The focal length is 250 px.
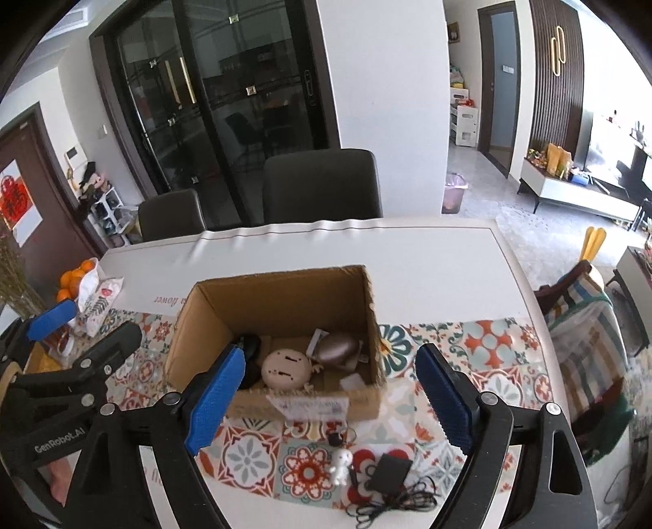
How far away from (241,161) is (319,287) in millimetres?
1500

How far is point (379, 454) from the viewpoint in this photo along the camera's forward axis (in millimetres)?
271

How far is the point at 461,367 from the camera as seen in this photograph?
332mm

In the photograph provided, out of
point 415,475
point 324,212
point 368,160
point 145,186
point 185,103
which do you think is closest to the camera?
point 415,475

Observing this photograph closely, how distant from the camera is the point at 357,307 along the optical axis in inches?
13.38

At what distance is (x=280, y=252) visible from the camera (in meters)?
0.571

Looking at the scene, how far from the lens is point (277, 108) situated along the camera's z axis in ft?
3.861

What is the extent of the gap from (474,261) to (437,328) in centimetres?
19.4

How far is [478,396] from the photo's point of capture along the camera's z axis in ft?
0.239

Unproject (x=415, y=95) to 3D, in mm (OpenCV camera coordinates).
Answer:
(429, -934, 960)

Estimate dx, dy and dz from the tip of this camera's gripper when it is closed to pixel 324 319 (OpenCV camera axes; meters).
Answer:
(-0.008, 0.021, 0.236)

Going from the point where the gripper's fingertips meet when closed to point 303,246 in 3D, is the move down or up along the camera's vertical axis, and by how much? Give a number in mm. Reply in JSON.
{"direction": "up", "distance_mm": 113}

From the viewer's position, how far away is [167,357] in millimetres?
238

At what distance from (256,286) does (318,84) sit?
1.249m

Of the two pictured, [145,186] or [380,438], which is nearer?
[380,438]

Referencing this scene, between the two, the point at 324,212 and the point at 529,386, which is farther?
the point at 324,212

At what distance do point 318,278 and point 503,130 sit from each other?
144.32 inches

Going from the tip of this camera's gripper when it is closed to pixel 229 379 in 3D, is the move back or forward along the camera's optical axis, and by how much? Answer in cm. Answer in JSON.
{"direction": "back", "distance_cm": 3.0}

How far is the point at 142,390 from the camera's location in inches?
14.39

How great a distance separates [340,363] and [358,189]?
543 mm

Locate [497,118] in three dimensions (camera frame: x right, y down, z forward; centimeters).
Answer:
(220.8, -213.0, 222.9)

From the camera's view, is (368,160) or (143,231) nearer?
(368,160)

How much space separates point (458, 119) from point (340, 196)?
123.54 inches

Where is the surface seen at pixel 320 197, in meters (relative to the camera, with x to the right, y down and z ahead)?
(-0.028, -0.256, 0.748)

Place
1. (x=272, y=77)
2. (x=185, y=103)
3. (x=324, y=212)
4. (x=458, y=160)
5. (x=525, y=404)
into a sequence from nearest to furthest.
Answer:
(x=525, y=404), (x=324, y=212), (x=272, y=77), (x=185, y=103), (x=458, y=160)

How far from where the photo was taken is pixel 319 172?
71.8 centimetres

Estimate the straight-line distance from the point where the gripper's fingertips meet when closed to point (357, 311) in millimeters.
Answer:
221
